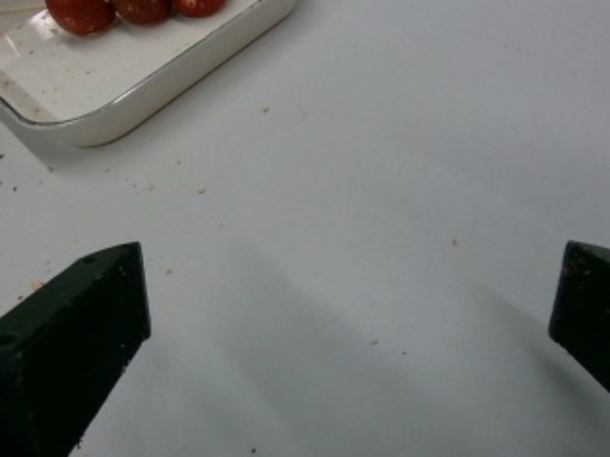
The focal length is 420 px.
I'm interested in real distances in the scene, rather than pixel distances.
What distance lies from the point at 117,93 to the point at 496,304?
0.17 meters

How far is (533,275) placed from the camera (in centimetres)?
11.3

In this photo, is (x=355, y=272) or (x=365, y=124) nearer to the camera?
(x=355, y=272)

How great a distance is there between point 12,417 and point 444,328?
3.63 inches

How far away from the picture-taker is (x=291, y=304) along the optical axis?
0.12 metres

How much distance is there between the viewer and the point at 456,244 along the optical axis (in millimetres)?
122

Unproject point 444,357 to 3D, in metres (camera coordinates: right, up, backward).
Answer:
(0.035, -0.032, -0.105)

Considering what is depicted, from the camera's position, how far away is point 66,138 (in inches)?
6.40

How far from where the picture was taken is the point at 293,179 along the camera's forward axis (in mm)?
147

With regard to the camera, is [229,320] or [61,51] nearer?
[229,320]

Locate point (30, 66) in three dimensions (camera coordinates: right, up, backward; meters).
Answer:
(-0.139, 0.082, -0.212)

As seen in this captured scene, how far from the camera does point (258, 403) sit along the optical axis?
10.6 cm

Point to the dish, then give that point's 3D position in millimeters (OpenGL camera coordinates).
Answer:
[122,97], at (-68, 49, -157)

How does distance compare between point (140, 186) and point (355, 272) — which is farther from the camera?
point (140, 186)

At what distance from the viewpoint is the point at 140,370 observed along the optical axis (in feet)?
0.38

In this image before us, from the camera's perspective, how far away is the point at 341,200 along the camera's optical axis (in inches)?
5.44

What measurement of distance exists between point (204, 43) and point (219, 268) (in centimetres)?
9.7

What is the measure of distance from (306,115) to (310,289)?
0.07 metres
